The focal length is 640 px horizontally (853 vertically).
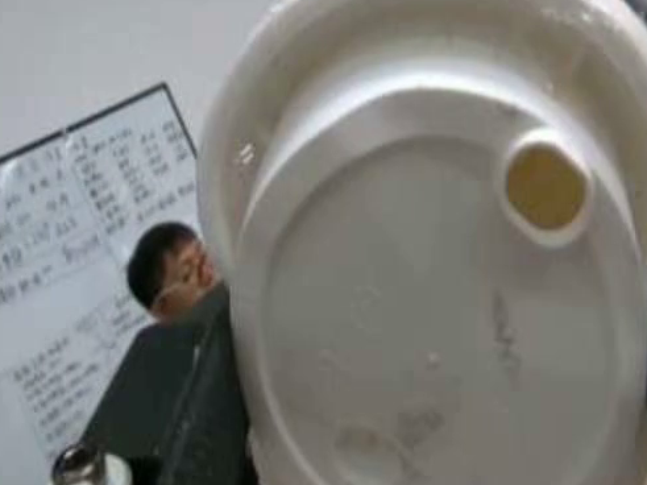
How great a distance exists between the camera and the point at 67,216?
2591 millimetres

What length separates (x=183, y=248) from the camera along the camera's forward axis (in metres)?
1.760

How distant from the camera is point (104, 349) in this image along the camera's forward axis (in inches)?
100.89

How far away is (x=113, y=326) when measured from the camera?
8.574ft

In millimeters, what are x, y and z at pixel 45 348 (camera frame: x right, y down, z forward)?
(-997, 288, 2416)

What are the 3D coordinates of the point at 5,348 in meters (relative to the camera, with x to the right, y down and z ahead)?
(-1.092, 0.276, 2.324)

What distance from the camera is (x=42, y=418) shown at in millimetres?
2350

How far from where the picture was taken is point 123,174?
9.153ft

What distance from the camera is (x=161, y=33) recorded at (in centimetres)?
310.6

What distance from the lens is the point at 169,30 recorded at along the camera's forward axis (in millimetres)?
3134

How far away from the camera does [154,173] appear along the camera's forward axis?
2.899m

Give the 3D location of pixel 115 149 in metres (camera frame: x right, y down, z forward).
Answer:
(-0.867, -0.294, 2.791)
